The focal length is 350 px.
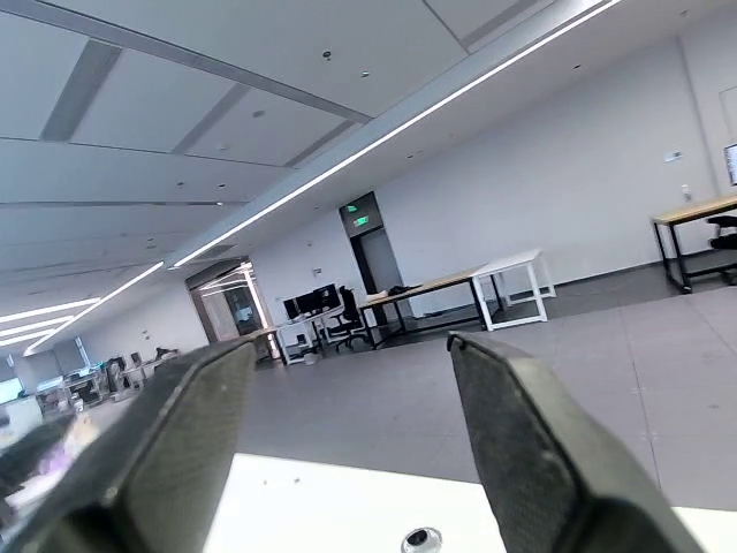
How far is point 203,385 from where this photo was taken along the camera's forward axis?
2.77 inches

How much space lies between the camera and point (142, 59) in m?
1.749

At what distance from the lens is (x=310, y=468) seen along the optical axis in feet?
2.130

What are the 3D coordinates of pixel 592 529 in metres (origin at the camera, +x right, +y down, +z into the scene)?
(0.034, 0.034, 0.051)

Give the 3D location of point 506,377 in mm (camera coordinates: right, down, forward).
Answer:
(28, 15, 69)

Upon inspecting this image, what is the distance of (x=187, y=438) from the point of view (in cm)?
6.5

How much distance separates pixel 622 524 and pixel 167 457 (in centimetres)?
7.2

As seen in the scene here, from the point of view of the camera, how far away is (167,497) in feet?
0.198

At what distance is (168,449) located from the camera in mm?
61

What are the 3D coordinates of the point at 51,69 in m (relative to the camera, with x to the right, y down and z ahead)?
(-1.468, -1.086, 1.592)

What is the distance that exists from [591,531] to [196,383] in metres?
0.071

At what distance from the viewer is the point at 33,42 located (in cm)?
143.2

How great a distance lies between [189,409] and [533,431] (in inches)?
2.46

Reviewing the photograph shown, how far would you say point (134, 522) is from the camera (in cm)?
5.3

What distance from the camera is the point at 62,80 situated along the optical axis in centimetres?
167.1

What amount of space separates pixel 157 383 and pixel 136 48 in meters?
2.307

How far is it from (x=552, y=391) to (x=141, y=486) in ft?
0.236
